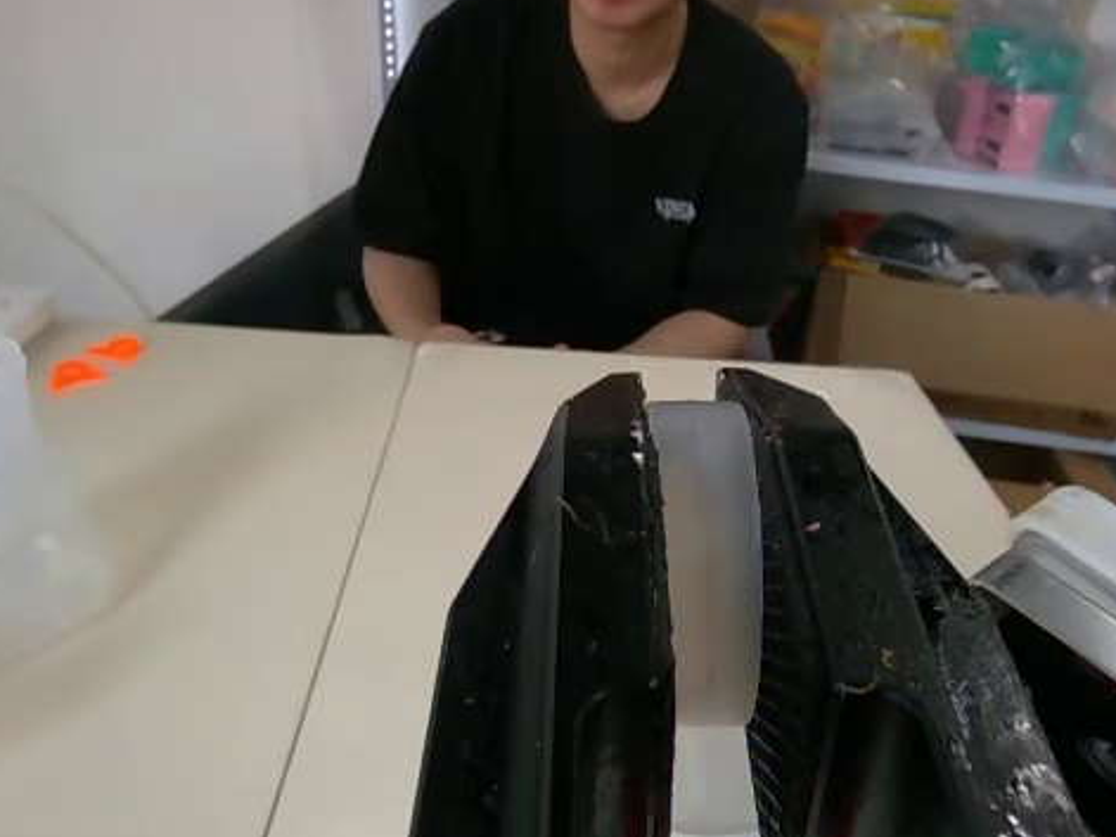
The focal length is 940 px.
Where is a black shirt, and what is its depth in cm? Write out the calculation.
Position in the image: (574, 226)
Opposite edges: (372, 142), (796, 190)
Apparent size = sqrt((796 - 372)^2 + (190 - 142)^2) = 427 px
Actual size ≈ 45.2 cm
Depth = focal length * actual size / apparent size = 940 * 45.2 / 427 = 99.5 cm
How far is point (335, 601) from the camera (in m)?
0.458
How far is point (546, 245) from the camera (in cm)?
100.9
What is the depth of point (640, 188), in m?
0.976
